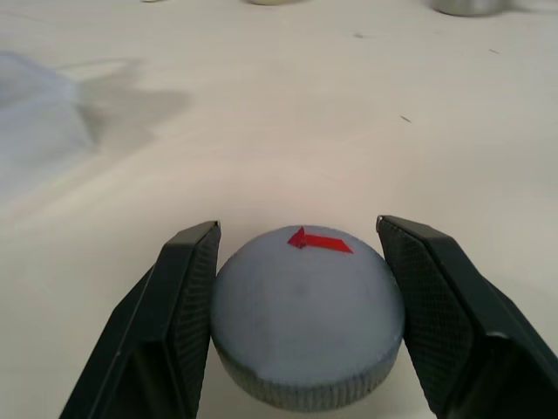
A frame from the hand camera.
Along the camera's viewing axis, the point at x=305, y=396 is 6 cm out.
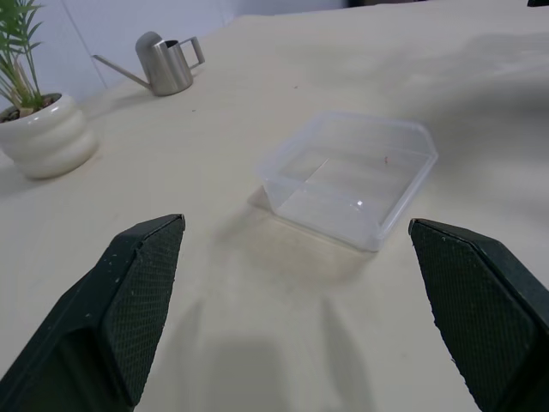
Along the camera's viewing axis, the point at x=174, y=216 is 10 cm out.
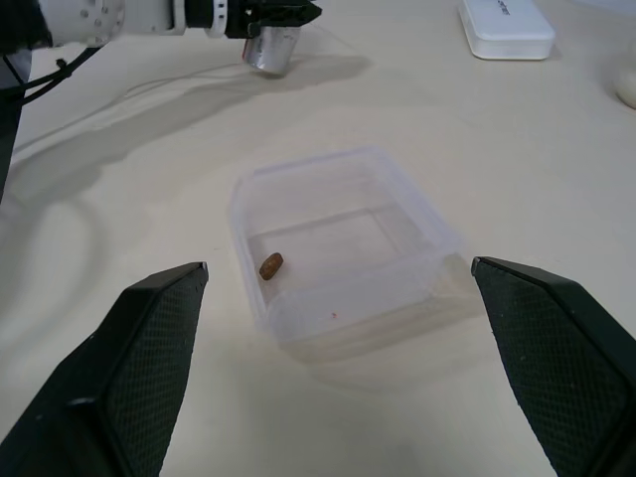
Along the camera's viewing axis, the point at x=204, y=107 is 42 cm out.
